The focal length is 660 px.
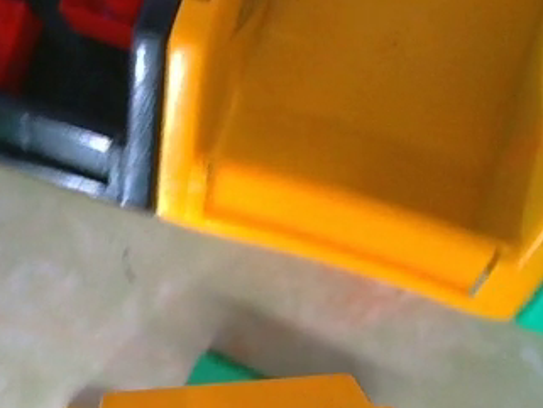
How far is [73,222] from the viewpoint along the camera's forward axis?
0.812ft

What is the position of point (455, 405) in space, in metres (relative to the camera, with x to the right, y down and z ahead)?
(0.067, 0.074, 0.237)

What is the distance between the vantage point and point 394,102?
0.820 ft

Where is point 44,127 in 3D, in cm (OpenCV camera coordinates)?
(-7.2, -2.4, 20.9)

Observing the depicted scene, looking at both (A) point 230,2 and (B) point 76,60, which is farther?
(B) point 76,60

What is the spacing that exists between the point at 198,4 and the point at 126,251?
0.105 meters

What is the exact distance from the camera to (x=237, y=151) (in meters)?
0.245

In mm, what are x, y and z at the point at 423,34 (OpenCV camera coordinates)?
(57, -63, 254)

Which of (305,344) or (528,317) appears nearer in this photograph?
(528,317)

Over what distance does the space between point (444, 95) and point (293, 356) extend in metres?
0.112

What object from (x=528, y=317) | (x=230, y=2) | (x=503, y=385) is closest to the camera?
(x=230, y=2)

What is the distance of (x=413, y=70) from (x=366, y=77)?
0.018 meters

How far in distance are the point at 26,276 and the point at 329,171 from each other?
4.72 inches

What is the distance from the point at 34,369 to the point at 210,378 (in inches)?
2.95

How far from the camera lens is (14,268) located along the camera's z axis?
0.245 metres

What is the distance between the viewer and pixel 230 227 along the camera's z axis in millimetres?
211

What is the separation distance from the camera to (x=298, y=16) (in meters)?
0.254

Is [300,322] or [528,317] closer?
[528,317]

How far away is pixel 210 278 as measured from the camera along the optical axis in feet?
0.802

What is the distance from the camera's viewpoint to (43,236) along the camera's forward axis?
0.809ft

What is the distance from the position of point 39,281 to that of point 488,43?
191mm

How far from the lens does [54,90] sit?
0.251 metres

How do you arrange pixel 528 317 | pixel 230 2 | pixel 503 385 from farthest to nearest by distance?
pixel 503 385 > pixel 528 317 > pixel 230 2
